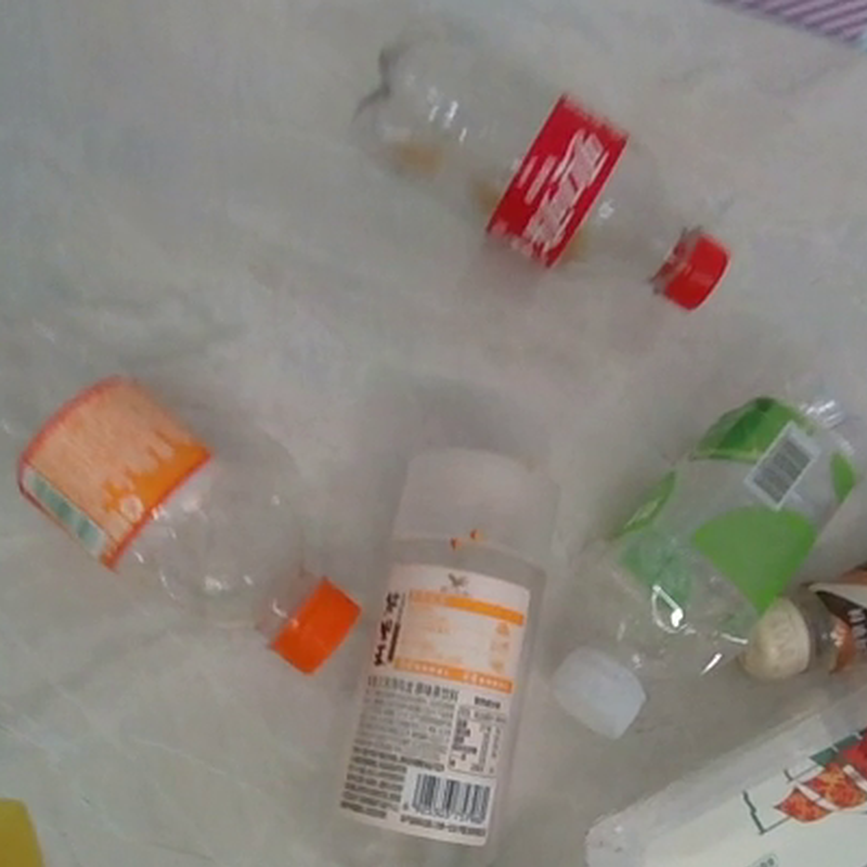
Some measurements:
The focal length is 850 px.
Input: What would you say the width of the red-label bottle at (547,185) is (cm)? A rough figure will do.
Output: 6 centimetres
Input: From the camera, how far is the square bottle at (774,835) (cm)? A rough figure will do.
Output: 28 centimetres
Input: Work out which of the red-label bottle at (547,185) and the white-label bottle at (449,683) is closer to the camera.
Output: the white-label bottle
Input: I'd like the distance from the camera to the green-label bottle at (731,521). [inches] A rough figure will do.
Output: 12 inches
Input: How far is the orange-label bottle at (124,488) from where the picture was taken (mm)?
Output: 257 millimetres
